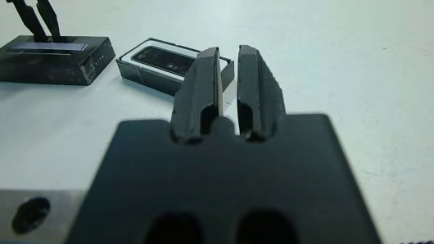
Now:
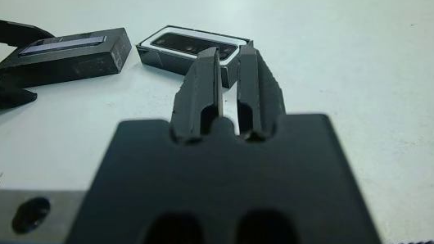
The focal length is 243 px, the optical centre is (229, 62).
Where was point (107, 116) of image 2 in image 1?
[83, 136]
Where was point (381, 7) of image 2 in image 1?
[360, 27]
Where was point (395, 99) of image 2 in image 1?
[367, 127]
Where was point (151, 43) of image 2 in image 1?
[132, 58]
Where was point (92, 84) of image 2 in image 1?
[69, 98]
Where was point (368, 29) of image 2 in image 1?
[347, 51]
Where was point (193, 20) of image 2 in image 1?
[177, 30]
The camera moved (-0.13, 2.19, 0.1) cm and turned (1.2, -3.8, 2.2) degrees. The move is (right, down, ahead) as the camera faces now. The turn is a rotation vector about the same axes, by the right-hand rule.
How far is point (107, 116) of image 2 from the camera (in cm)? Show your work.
Match in image 1: (83, 136)
Lens distortion: small
Corrected for the turn = (83, 136) rotated by (-1.2, 3.8, -2.2) degrees = (106, 144)
Disparity in y = 144 - 116 = 28 px
Pixels from centre = 144 - 62 = 82 px
Depth = (focal length * move down - pixels from centre * move ahead) / disparity = (243 * 2.19 - 82 * 0.1) / 28 = (532.17 - 8.2) / 28 = 523.97 / 28 = 18.7 cm
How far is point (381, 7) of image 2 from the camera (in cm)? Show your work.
Match in image 1: (360, 27)
Lens distortion: small
Corrected for the turn = (360, 27) rotated by (-1.2, 3.8, -2.2) degrees = (380, 25)
Disparity in y = 25 - 7 = 18 px
Pixels from centre = 25 - 62 = -37 px
Depth = (focal length * move down - pixels from centre * move ahead) / disparity = (243 * 2.19 - (-37) * 0.1) / 18 = (532.17 - (-3.7)) / 18 = 535.87 / 18 = 29.8 cm
